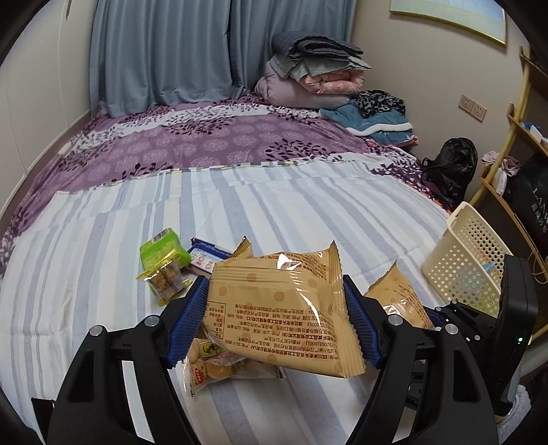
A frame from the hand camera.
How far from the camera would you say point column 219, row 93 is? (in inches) approximately 44.8 in
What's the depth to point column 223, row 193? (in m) approximately 0.413 m
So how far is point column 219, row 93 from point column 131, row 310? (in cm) approximately 133.6 cm
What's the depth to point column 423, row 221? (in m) approximately 0.401 m
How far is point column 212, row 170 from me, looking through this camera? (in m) approximately 0.582 m
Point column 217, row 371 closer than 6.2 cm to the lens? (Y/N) N
